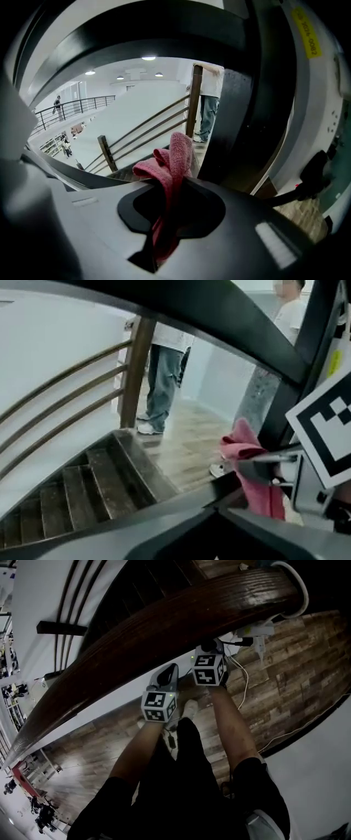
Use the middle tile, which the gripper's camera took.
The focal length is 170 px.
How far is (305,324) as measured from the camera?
170mm

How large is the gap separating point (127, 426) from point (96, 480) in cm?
54.6

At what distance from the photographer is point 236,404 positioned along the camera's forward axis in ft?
8.27

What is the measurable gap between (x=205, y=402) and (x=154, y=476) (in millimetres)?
2301

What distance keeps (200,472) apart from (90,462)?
0.81 metres

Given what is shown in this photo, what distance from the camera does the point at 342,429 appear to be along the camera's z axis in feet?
0.21

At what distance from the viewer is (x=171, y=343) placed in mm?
1233

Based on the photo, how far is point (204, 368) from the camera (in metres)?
3.01

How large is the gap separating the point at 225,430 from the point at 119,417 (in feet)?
4.34

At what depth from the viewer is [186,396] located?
3.07 metres

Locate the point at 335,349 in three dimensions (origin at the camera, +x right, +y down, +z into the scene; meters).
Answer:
(0.205, -0.099, 0.147)

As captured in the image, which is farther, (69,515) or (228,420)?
(228,420)

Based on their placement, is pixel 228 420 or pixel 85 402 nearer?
pixel 85 402

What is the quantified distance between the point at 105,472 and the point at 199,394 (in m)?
2.41

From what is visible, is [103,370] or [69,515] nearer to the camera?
[69,515]

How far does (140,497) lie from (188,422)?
1177 millimetres

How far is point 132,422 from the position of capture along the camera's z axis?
1.48m

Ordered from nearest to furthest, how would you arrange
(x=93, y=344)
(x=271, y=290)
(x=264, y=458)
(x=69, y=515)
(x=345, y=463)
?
1. (x=345, y=463)
2. (x=264, y=458)
3. (x=69, y=515)
4. (x=93, y=344)
5. (x=271, y=290)

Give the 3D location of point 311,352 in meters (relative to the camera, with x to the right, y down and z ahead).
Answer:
(0.176, -0.096, 0.167)

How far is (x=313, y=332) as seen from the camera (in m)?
0.16

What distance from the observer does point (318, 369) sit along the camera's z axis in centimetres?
17.0

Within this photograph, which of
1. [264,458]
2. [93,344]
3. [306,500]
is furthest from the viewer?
[93,344]

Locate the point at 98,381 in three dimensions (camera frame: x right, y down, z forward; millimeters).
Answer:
(-591, -290, 1262)
